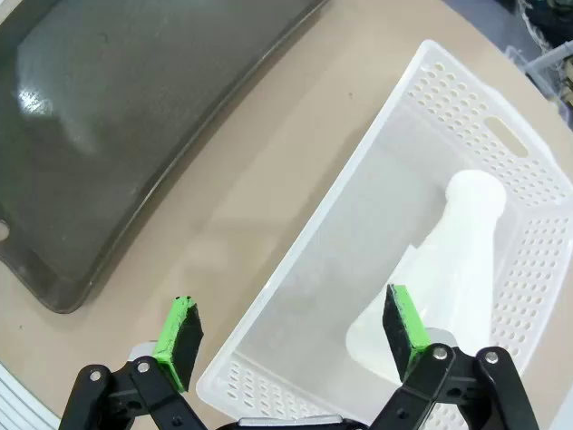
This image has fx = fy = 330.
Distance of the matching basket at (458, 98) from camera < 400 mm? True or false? True
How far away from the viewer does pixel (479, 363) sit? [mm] 80 mm
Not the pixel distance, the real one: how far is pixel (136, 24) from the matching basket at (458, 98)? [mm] 293 mm
